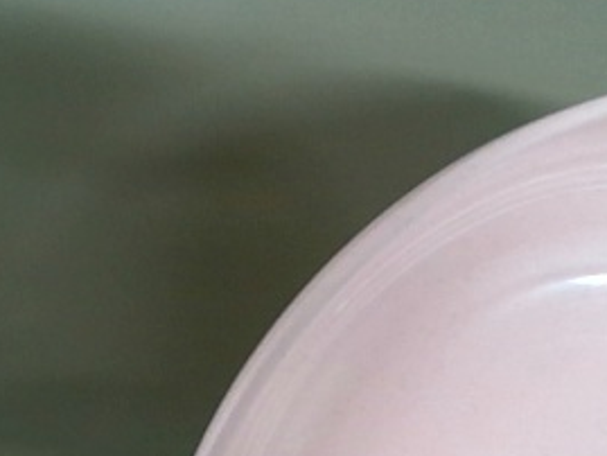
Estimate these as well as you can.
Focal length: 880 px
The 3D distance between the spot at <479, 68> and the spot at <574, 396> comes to 0.130 meters.
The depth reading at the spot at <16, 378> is 0.265 meters.
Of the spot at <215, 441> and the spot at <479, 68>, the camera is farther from the spot at <479, 68>.
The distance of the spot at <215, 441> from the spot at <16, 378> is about 0.153 meters.
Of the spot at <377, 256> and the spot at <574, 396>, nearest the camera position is the spot at <377, 256>.
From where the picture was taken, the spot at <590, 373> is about 0.167 meters away.
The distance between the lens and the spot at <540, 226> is 0.153 meters.
